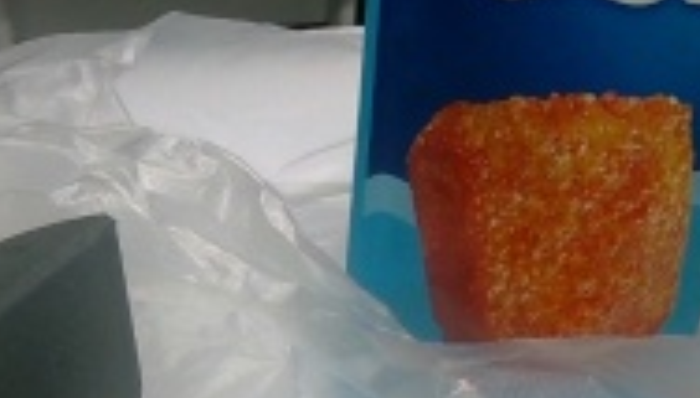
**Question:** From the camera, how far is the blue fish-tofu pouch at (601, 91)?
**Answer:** In camera coordinates, the blue fish-tofu pouch at (601, 91) has a depth of 17.9cm.

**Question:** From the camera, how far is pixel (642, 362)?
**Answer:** In camera coordinates, pixel (642, 362) has a depth of 11.5cm.

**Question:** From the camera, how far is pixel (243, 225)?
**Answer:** In camera coordinates, pixel (243, 225) has a depth of 13.5cm.

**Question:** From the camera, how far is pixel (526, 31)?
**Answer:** In camera coordinates, pixel (526, 31) has a depth of 16.9cm.

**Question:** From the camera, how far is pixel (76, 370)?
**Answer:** In camera coordinates, pixel (76, 370) has a depth of 8.1cm.

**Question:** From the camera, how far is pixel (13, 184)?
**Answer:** In camera coordinates, pixel (13, 184) has a depth of 13.8cm.

